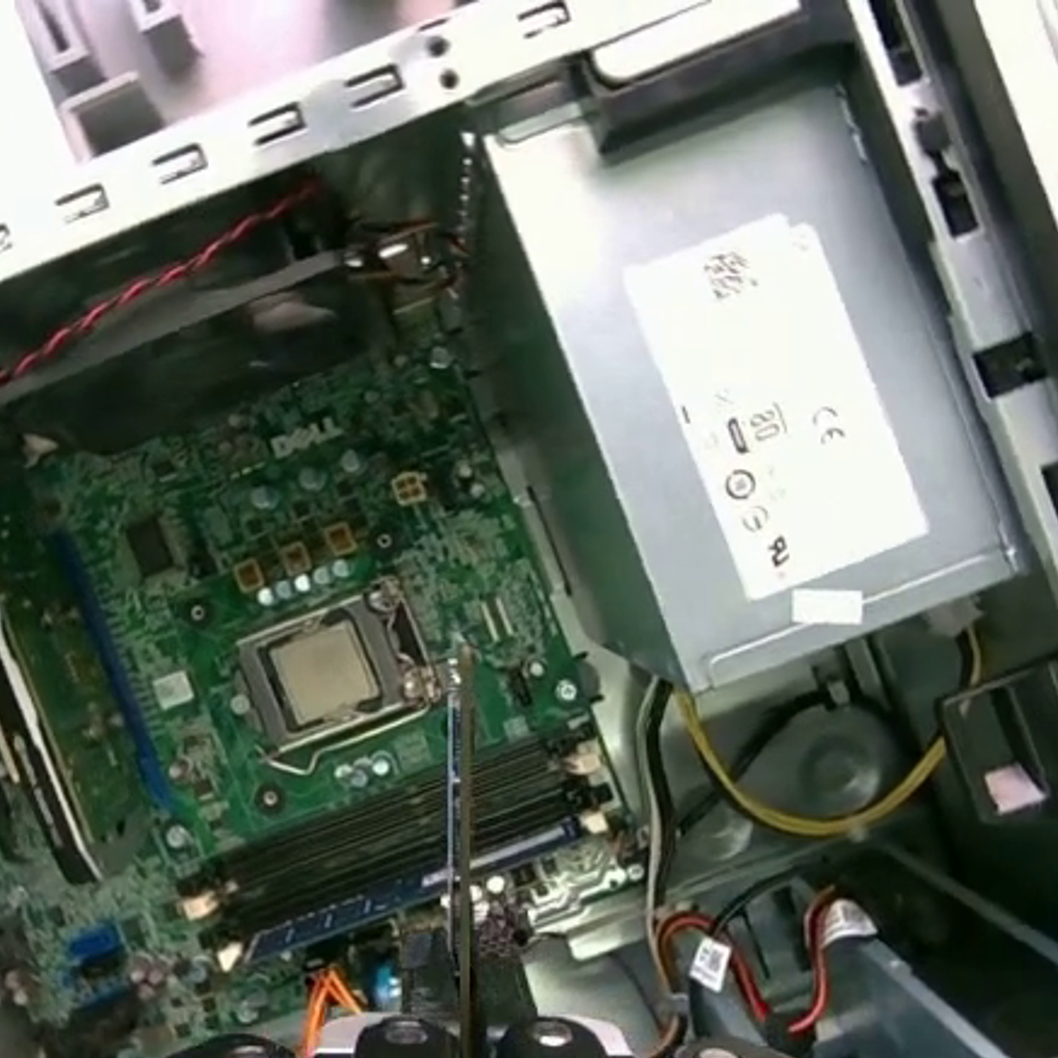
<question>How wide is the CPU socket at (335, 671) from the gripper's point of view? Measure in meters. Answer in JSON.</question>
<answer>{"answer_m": 0.065}</answer>
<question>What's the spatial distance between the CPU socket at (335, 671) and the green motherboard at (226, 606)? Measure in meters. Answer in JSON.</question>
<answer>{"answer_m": 0.048}</answer>
